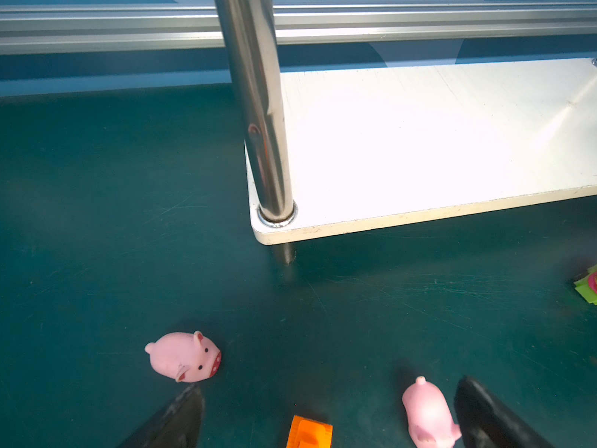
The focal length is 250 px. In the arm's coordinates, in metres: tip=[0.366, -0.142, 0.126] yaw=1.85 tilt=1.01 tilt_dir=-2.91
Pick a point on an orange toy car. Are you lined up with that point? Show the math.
Orange toy car: pixel (309, 432)
Where the gripper would land, going straight down: (313, 404)
Error right in the image ≈ -0.003 m
Error up in the image ≈ -0.016 m
Image right, in the arm's axes = (cos(yaw), sin(yaw)) = (cos(1.85), sin(1.85)) = (-0.276, 0.961)
Image up, in the arm's axes = (-sin(yaw), cos(yaw)) = (-0.961, -0.276)
Move = error right · image right + error up · image up = -0.003 · (-0.276, 0.961) + (-0.016) · (-0.961, -0.276) = (0.016, 0.002) m
Target = tip + move = (0.366, -0.142) + (0.016, 0.002) = (0.382, -0.140) m
Length of the move = √(0.016² + 0.002²) = 0.016 m
Lined up (within 0.02 m)? 0.016 < 0.02, so yes
